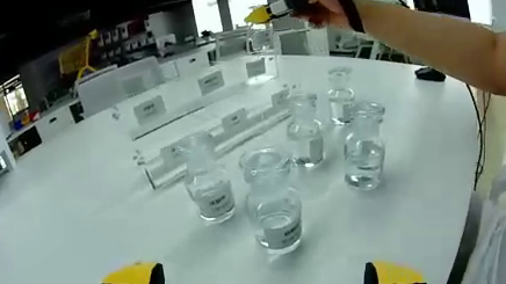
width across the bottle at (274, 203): 0.04 m.
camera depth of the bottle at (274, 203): 0.19 m.
